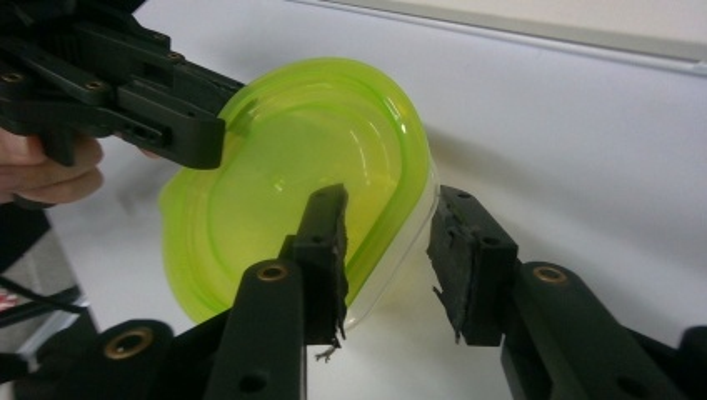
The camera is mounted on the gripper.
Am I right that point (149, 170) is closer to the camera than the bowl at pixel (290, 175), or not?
No.

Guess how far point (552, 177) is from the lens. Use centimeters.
The depth is 15.4 centimeters.

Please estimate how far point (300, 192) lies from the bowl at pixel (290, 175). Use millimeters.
roughly 9 millimeters

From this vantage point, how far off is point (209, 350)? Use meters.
Depth: 0.064 meters.

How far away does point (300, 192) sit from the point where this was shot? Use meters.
Maybe 0.121 meters.

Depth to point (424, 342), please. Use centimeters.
Approximately 14.3 centimeters.

